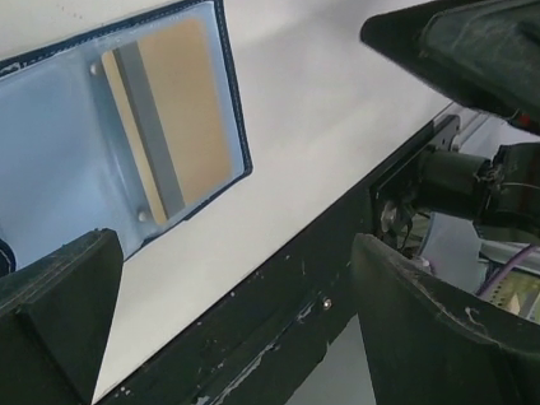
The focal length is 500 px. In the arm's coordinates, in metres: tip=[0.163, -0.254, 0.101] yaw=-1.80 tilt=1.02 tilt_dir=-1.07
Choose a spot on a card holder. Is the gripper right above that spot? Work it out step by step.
Card holder: at (110, 127)
Spot straight below the gripper: (78, 184)
Offset right in the picture ~ 0.018 m
Offset up in the picture ~ 0.021 m
Picture right, in the arm's axes = (cos(yaw), sin(yaw)) = (cos(-1.80), sin(-1.80)) = (-0.227, -0.974)
Picture up, in the arm's axes = (-sin(yaw), cos(yaw)) = (0.974, -0.227)
Move = offset right * picture right + offset up * picture up = 0.018 * (-0.227, -0.974) + 0.021 * (0.974, -0.227) = (0.016, -0.022) m
Target = tip + move = (0.163, -0.254) + (0.016, -0.022) = (0.179, -0.276) m
Length of the move = sqrt(0.016**2 + (-0.022)**2) = 0.027 m
Lined up (within 0.02 m)? 0.027 >= 0.02, so no
